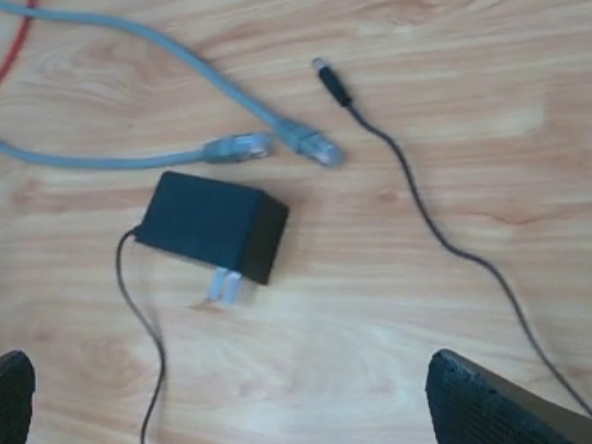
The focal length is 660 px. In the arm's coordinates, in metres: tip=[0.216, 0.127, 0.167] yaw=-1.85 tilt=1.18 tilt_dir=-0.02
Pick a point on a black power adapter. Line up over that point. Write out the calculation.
Black power adapter: pixel (213, 225)
Where the gripper would land: (429, 407)
Gap right in the picture ≈ -0.092 m
Gap up in the picture ≈ 0.089 m
Picture right, in the arm's axes = (cos(yaw), sin(yaw)) = (cos(-1.85), sin(-1.85)) = (-0.276, -0.961)
Picture up, in the arm's axes = (-sin(yaw), cos(yaw)) = (0.961, -0.276)
Move = gap right · picture right + gap up · picture up = -0.092 · (-0.276, -0.961) + 0.089 · (0.961, -0.276) = (0.111, 0.064) m
New position = tip + move = (0.216, 0.127) + (0.111, 0.064) = (0.327, 0.191) m
Length of the move = √(0.111² + 0.064²) = 0.128 m
Lined up already (within 0.02 m)? 0.128 ≥ 0.02, so no
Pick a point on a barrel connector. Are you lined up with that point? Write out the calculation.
Barrel connector: pixel (332, 80)
Where the gripper would land: (429, 407)
Gap right in the picture ≈ -0.036 m
Gap up in the picture ≈ 0.162 m
Picture right, in the arm's axes = (cos(yaw), sin(yaw)) = (cos(-1.85), sin(-1.85)) = (-0.276, -0.961)
Picture up, in the arm's axes = (-sin(yaw), cos(yaw)) = (0.961, -0.276)
Move = gap right · picture right + gap up · picture up = -0.036 · (-0.276, -0.961) + 0.162 · (0.961, -0.276) = (0.166, -0.010) m
New position = tip + move = (0.216, 0.127) + (0.166, -0.010) = (0.382, 0.117) m
Length of the move = √(0.166² + (-0.010)²) = 0.166 m
Lined up (within 0.02 m)? 0.166 ≥ 0.02, so no
